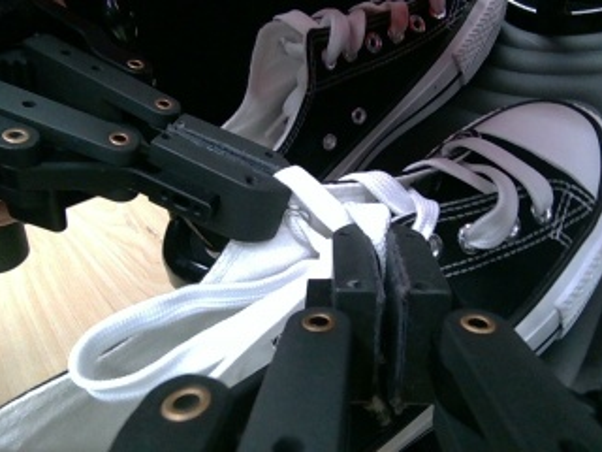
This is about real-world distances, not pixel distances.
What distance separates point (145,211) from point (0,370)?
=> About 21 cm apart.
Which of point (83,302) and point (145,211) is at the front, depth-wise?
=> Point (83,302) is the nearer one.
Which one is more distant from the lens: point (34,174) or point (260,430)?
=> Point (34,174), it's more distant.
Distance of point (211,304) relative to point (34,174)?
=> I get 6 cm.
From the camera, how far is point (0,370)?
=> 34 cm, roughly.
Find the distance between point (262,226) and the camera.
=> Close to 11 cm.
